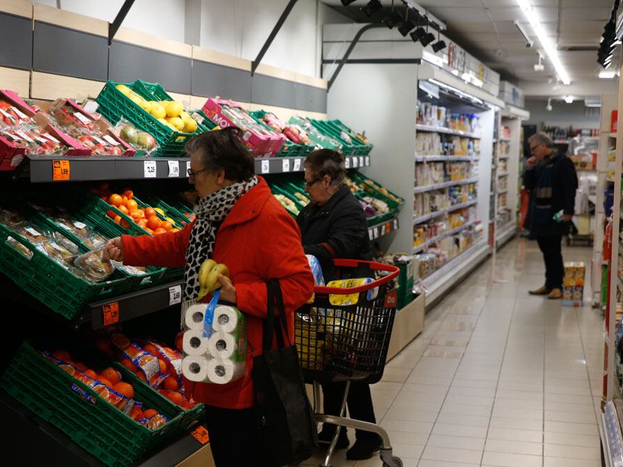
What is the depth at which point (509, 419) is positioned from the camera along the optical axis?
494 centimetres

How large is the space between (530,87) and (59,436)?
58.6ft

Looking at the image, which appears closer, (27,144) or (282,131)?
(27,144)

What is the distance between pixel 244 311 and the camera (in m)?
2.48

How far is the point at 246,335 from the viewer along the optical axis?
252 cm

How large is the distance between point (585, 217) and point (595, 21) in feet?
21.3

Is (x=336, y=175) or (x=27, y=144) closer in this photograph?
(x=27, y=144)

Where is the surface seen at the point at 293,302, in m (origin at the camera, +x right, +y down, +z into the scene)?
(-0.06, 0.23, 2.54)

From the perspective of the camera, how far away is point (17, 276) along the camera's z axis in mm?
2748

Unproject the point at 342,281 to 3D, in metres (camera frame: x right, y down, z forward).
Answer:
(0.14, 0.22, 3.59)

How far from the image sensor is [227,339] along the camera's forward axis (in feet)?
7.89

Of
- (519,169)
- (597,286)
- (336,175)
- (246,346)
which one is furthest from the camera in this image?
(519,169)

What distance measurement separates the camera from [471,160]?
40.8ft

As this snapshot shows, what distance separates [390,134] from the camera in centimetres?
781

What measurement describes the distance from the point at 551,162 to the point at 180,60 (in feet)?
18.1

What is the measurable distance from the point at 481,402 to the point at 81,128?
327cm

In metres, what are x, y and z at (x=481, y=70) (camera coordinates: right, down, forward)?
(2.55, -2.46, 11.67)

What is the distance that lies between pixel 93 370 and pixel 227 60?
305cm

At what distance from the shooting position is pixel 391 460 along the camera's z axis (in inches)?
143

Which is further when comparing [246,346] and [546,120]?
[546,120]

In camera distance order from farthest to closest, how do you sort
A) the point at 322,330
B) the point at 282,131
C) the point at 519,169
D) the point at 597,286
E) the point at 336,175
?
1. the point at 519,169
2. the point at 597,286
3. the point at 282,131
4. the point at 336,175
5. the point at 322,330

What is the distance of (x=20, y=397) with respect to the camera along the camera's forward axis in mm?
2974

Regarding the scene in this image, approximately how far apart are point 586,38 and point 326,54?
15.8ft
